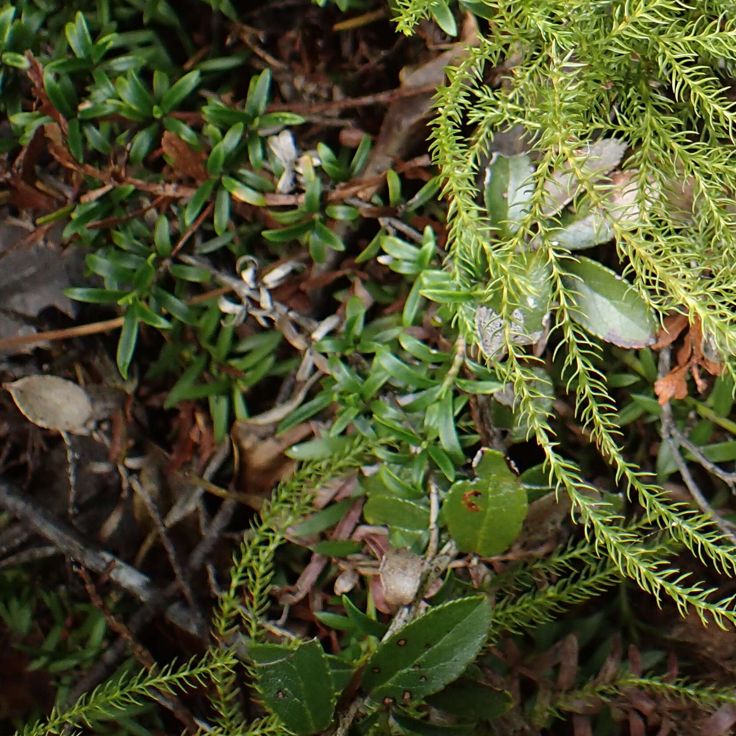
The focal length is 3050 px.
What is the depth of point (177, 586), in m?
0.748
